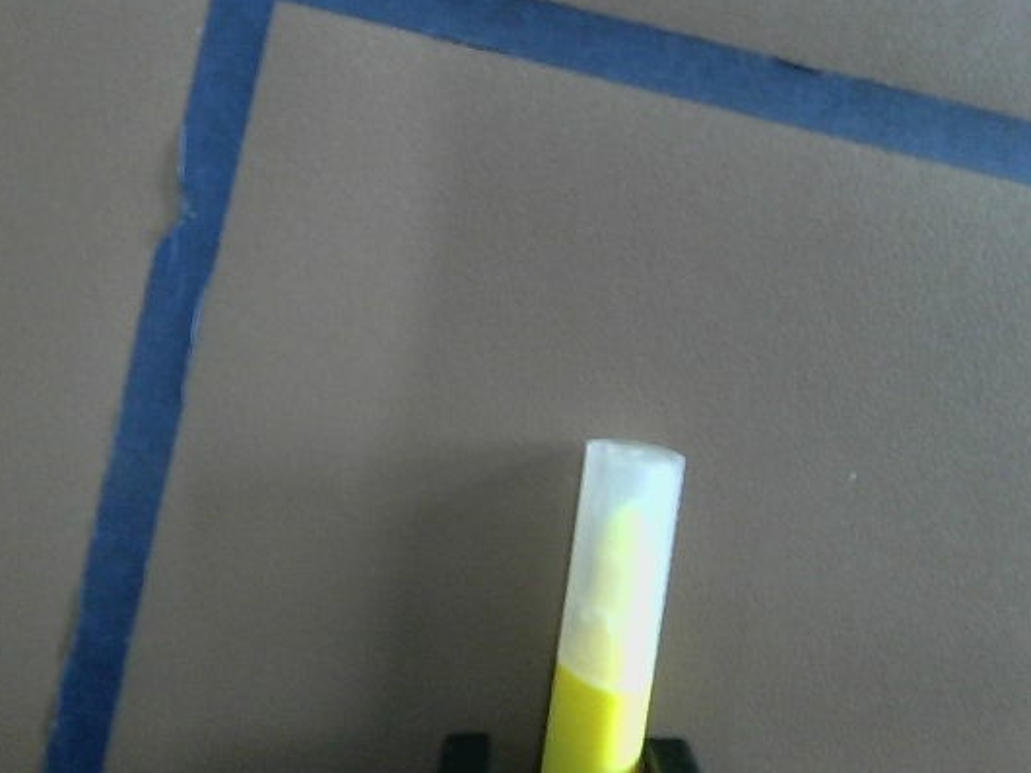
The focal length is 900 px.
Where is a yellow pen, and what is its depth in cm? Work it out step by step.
Position in the image: (631, 480)
Edge pixels: (565, 604), (661, 618)
Size in pixels = sqrt((661 - 565)^2 + (618 - 604)^2) = 97 px
Real size ≈ 1.5 cm
Distance = focal length * real size / size in pixels = 900 * 1.5 / 97 = 13.9 cm
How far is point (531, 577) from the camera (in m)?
0.152
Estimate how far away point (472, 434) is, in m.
0.151
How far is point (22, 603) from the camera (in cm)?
15.0
